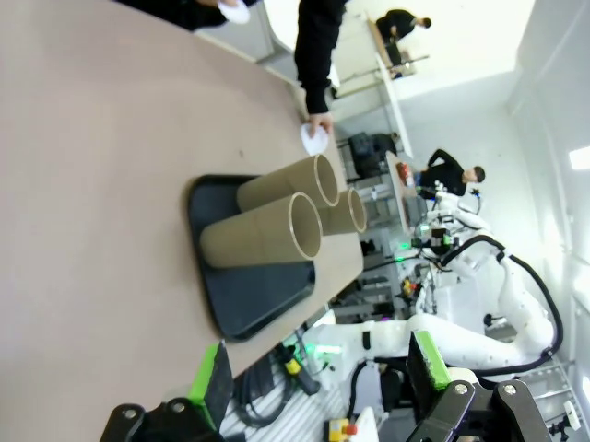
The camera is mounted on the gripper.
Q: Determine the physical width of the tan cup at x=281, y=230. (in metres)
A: 0.071m
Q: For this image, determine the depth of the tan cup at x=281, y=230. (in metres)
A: 0.387m
